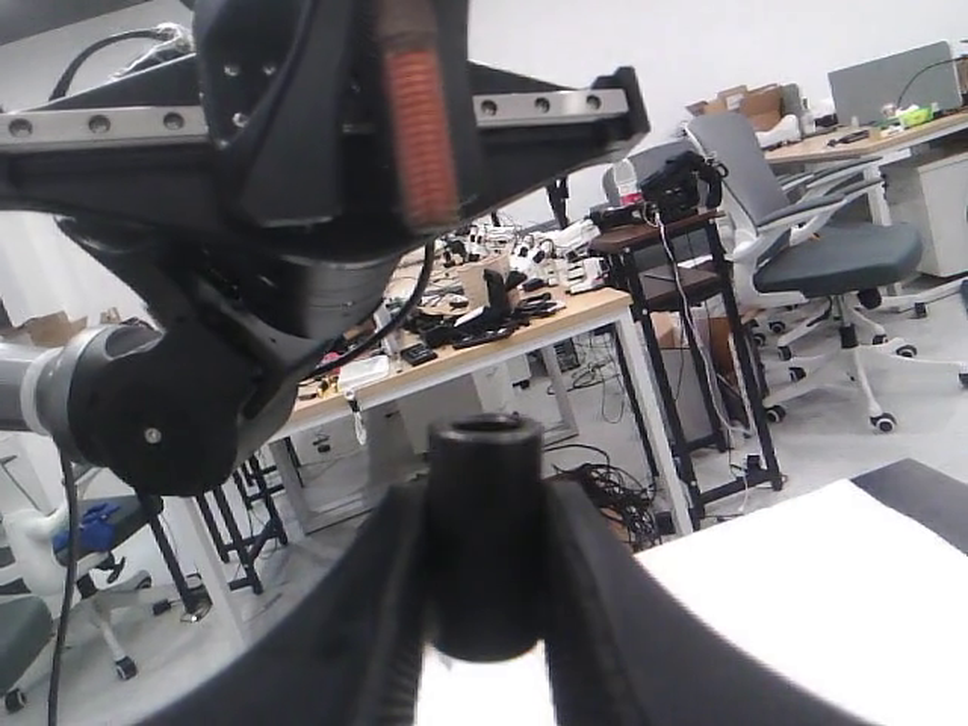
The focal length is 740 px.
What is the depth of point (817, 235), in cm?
268.1
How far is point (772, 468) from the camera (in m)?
2.10
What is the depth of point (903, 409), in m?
2.28
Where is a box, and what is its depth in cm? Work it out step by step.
Pixel: (761, 105)
Endpoints: (687, 108), (781, 108)
Span in pixels = 781 - 687 = 94 px
Actual span ≈ 50.4 cm
Distance = focal length · actual span / span in pixels = 740 · 50.4 / 94 = 396.8 cm
